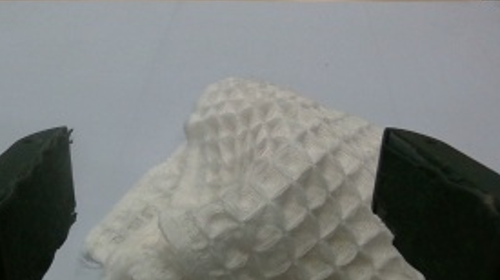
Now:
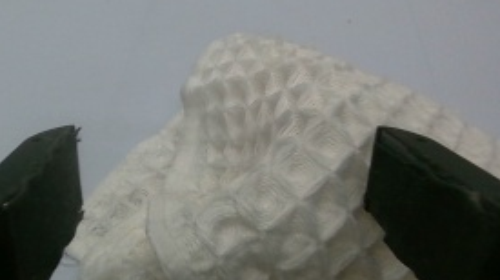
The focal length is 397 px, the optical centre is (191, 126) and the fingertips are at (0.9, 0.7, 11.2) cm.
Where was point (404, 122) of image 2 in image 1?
[356, 147]
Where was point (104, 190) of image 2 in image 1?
[122, 207]
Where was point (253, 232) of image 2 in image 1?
[236, 223]
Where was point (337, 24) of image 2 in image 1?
[317, 69]
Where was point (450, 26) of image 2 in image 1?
[412, 69]
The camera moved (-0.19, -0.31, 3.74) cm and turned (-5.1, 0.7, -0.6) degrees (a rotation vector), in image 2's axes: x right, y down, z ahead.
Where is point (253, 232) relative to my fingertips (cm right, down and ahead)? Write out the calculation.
In image 1: (236, 223)
Lens distortion: small
With the camera's turn undone = (236, 223) rotated by (5.1, -0.7, 0.6) degrees = (230, 187)
Parallax in y = 187 - 232 = -45 px
Pixels from centre = 187 - 126 = 61 px
Depth = (focal length × move down - pixels from centre × move ahead) / parallax = (397 × (-0.31) - 61 × 3.74) / (-45) = (-123.07 - 228.14) / (-45) = -351.21 / (-45) = 7.8 cm
Right of the camera = (x - centre x) × depth / focal length = (253 - 191) × 7.8 / 397 = 1.2 cm
Down from the camera = (y - centre y) × depth / focal length = (232 - 126) × 7.8 / 397 = 2.1 cm
Offset = (right, down, depth) - fingertips = (1.2, 2.1, 7.8) - (0.9, 0.7, 11.2) = (0.3, 1.4, -3.4) cm
Between the fingers? maybe
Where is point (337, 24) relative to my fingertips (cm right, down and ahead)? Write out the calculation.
In image 1: (317, 69)
Lens distortion: small
With the camera's turn undone = (317, 69) rotated by (5.1, -0.7, 0.6) degrees = (315, 34)
Parallax in x = 315 - 337 = -22 px
Pixels from centre = 315 - 191 = 124 px
Depth = (focal length × move right - pixels from centre × move ahead) / parallax = (397 × (-0.19) - 124 × 3.74) / (-22) = (-75.43 - 463.76) / (-22) = -539.19 / (-22) = 24.5 cm
Right of the camera = (x - centre x) × depth / focal length = (337 - 191) × 24.5 / 397 = 9.0 cm
Down from the camera = (y - centre y) × depth / focal length = (24 - 126) × 24.5 / 397 = -6.3 cm
Offset = (right, down, depth) - fingertips = (9.0, -6.3, 24.5) - (0.9, 0.7, 11.2) = (8.1, -7.0, 13.3) cm
Between the fingers? no
